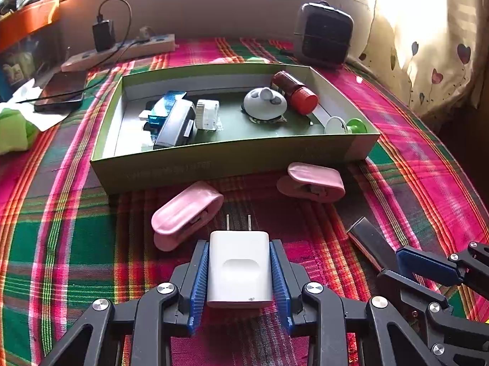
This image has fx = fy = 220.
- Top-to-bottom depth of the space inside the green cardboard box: 1.3 inches
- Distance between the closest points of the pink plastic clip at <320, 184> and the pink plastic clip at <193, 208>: 1.7 inches
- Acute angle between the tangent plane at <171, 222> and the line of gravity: 85 deg
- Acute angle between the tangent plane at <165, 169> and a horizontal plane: 89 deg
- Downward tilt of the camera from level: 50 deg
